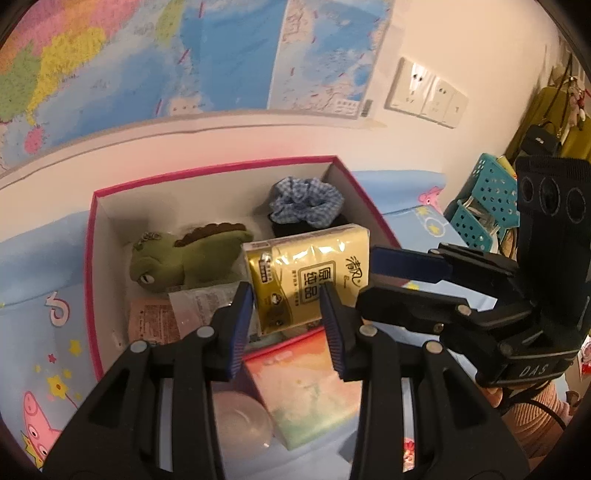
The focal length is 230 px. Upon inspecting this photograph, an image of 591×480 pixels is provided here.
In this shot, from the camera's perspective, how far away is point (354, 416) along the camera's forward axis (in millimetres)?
139

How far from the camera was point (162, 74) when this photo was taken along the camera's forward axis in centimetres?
14.7

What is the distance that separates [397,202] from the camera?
427 millimetres

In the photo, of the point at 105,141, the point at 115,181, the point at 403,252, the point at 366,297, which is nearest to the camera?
the point at 366,297

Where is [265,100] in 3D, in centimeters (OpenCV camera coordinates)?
(-2.2, -14.4, 21.5)

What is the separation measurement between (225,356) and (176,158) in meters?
0.225

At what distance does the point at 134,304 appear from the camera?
184 millimetres

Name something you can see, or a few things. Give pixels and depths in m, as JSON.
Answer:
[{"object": "blue checked scrunchie", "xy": [307, 203], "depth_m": 0.254}, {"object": "green plush", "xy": [185, 259], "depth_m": 0.198}, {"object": "pink-rimmed box", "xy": [222, 168], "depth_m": 0.219}, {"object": "pastel packet", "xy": [310, 391], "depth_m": 0.146}]

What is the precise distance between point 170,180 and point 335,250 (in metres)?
0.172

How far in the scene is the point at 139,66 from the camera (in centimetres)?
12.9

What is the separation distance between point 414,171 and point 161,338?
0.520 meters

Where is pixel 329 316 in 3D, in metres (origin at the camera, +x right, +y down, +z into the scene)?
(0.019, 0.036, 0.094)

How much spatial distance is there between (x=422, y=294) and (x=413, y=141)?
38.4 centimetres

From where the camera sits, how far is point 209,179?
22.3 centimetres

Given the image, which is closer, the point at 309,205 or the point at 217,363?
the point at 217,363

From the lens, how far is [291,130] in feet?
0.854

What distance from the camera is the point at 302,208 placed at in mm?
255

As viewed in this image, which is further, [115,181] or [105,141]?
[115,181]
